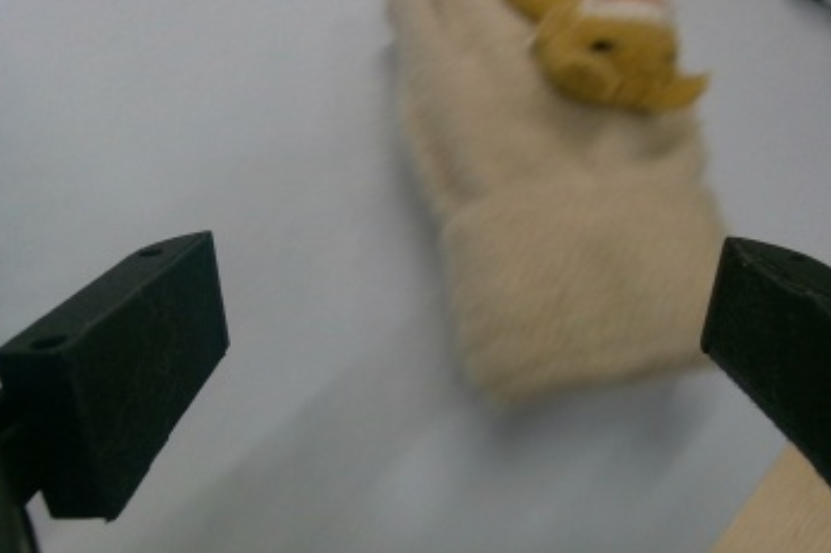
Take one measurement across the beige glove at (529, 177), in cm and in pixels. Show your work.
Real size ≈ 9.1 cm
Edges: (429, 201), (702, 138)
Size in pixels = sqrt((702 - 429)^2 + (201 - 138)^2) = 280 px
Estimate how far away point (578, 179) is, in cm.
14.8
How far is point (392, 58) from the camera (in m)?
0.21
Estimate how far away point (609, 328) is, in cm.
13.2
